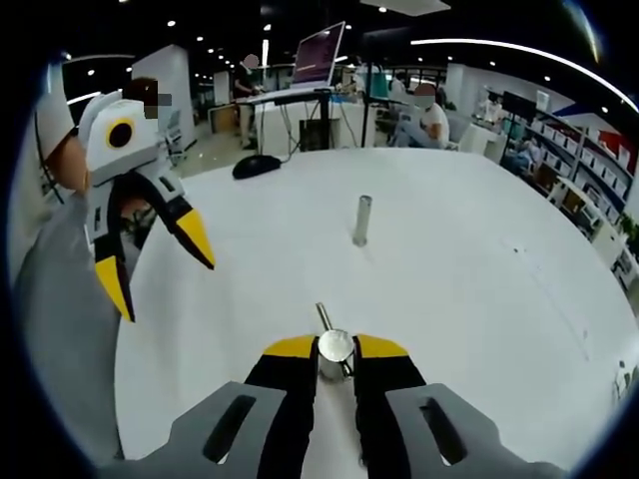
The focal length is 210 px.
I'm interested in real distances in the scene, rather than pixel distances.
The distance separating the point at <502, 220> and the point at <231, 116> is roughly 496.4 cm.
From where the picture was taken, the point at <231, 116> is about 363.2 cm away.
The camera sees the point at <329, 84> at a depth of 48.8 cm.
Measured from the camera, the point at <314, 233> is 27.8 cm away.
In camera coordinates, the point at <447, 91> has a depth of 356.1 cm.
